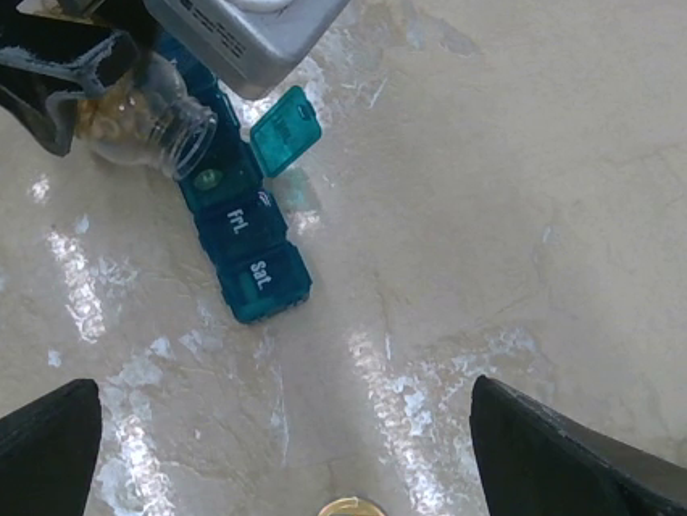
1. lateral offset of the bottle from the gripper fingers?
Probably 6.1 centimetres to the left.
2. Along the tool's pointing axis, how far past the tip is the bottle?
15.8 centimetres forward.
